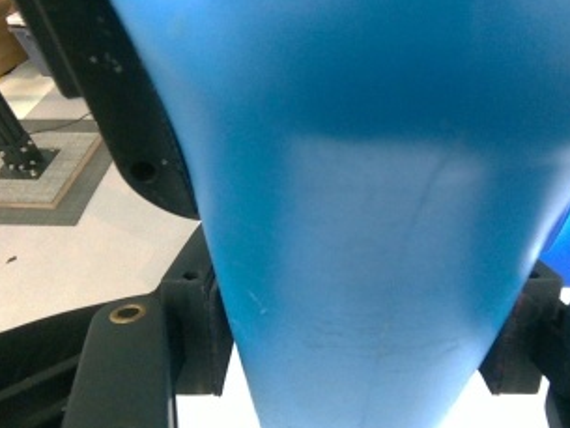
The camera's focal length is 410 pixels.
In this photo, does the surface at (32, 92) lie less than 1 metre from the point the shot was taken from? No
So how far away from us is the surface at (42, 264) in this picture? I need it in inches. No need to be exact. Its depth is about 46 inches.
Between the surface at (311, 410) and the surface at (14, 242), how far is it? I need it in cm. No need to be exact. 142 centimetres or so.
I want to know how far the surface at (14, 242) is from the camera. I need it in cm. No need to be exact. 125 centimetres.
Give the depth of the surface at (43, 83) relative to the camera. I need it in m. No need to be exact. Roughly 2.02 metres.
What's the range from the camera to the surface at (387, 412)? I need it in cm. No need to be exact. The camera is 8 centimetres from the surface at (387, 412).
